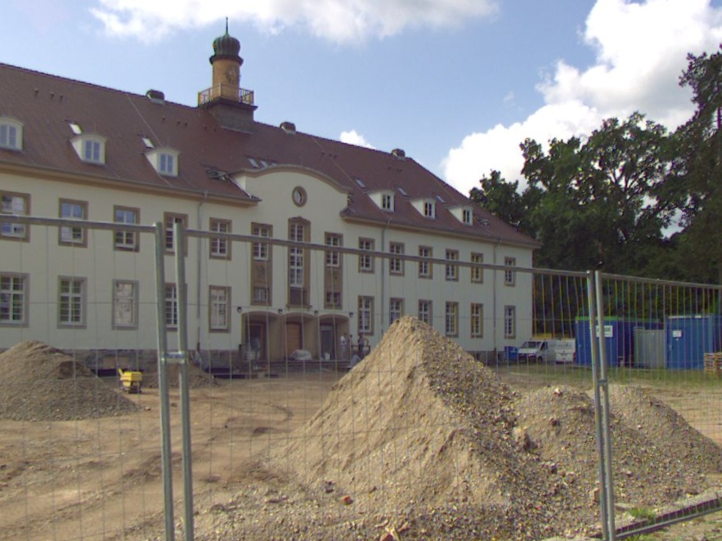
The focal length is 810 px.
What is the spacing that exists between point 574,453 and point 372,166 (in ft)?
178

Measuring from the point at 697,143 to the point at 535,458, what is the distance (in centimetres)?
6302

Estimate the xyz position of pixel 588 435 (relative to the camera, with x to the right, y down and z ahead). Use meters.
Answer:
(2.59, 1.83, 9.48)

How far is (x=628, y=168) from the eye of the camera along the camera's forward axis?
80.7 metres

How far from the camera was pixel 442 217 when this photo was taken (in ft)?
200

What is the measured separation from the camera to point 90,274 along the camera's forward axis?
39.9m

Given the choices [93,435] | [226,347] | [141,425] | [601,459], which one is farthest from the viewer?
[226,347]

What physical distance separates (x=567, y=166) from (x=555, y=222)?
5507 millimetres

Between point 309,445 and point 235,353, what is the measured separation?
34.2 metres

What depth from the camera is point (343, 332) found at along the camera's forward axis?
52239mm

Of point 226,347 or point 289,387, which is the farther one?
point 226,347

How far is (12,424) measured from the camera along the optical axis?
1876 centimetres

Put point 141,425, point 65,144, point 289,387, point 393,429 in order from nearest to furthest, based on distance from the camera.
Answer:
point 393,429 → point 141,425 → point 289,387 → point 65,144

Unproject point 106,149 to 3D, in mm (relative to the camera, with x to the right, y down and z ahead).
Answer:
(-13751, -6256, 43257)

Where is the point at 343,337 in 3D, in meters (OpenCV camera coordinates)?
(-1.15, 4.00, 50.19)

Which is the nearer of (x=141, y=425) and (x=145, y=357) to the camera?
(x=141, y=425)

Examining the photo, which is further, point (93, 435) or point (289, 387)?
point (289, 387)

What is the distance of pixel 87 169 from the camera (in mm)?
40067

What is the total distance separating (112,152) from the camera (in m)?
43.3

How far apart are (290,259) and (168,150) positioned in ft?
31.8

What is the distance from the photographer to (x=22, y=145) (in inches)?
1537

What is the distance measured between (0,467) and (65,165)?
29561 mm

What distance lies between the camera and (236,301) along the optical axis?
4608cm
